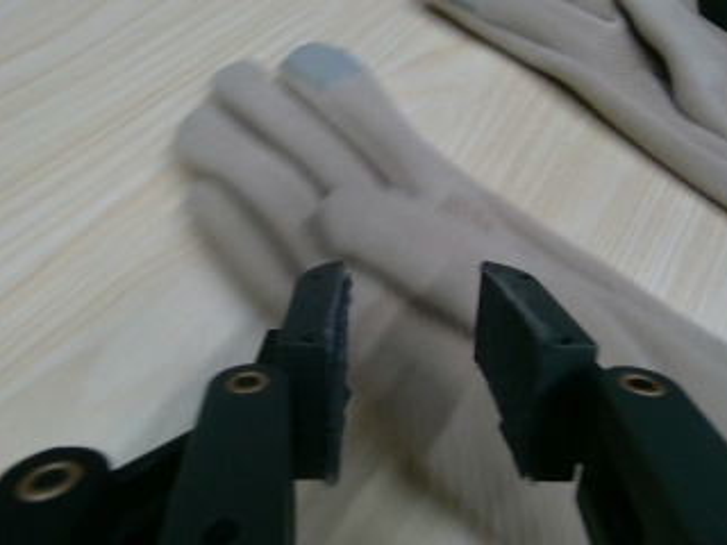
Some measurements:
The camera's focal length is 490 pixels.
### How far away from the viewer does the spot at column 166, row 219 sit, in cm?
About 15.7 cm.

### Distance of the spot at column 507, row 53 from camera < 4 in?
Nope

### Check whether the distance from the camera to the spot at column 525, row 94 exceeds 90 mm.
Yep

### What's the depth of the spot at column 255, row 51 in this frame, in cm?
Depth: 19.7 cm.

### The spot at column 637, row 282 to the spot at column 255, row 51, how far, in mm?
Close to 166 mm.

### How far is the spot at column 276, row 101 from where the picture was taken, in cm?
Its depth is about 17.4 cm.

